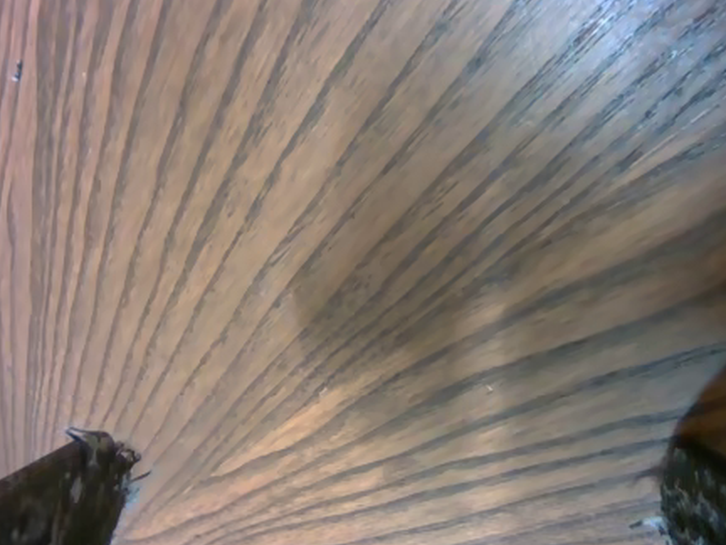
How far from the camera would you say the surface at (382, 132) is, in cm?
Answer: 10.0 centimeters
Distance of the surface at (496, 323) from the lens, in cm?
Answer: 10.3 centimeters
Tell me which of the surface at (29, 396) and the surface at (678, 532) sits nearer to the lens.
Answer: The surface at (678, 532)
How far from the camera would you say the surface at (496, 180) is, in cm?
Answer: 9.0 centimeters
